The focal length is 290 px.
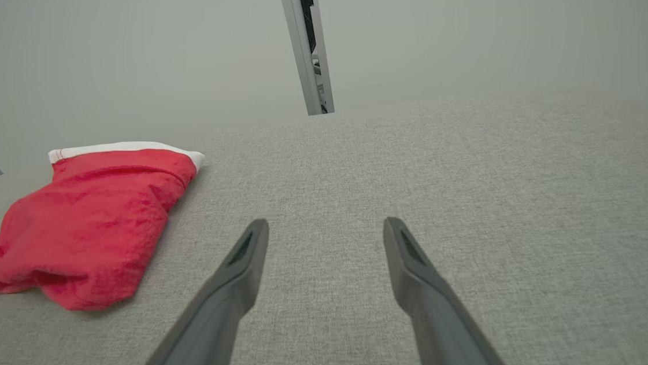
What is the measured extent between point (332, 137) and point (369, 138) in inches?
1.72

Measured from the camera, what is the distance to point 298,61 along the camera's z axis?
2.131 ft

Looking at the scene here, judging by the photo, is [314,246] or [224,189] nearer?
[314,246]

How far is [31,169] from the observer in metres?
0.469

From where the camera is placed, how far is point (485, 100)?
1.189ft

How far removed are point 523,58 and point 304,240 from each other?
2.218ft

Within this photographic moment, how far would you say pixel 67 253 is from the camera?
0.599 ft

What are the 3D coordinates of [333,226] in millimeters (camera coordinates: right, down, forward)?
(7, 33, 210)

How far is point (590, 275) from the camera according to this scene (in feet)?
0.503

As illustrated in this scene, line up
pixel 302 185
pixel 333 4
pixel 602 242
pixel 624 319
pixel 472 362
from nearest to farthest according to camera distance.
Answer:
pixel 472 362
pixel 624 319
pixel 602 242
pixel 302 185
pixel 333 4

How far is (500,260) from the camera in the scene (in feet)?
0.552

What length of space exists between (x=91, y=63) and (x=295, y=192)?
0.702 metres

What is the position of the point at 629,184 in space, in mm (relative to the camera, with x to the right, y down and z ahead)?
(226, 1, 203)

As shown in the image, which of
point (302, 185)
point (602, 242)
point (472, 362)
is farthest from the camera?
point (302, 185)

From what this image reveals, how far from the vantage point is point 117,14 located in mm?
593

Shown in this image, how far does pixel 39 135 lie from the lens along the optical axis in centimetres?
75.4

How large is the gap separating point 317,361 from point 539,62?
29.62 inches

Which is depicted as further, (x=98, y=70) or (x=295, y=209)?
(x=98, y=70)

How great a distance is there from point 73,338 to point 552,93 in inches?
20.71

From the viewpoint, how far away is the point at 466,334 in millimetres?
61

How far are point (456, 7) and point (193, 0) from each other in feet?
1.713

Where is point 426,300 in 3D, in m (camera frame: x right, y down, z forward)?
(0.026, 0.030, 0.071)
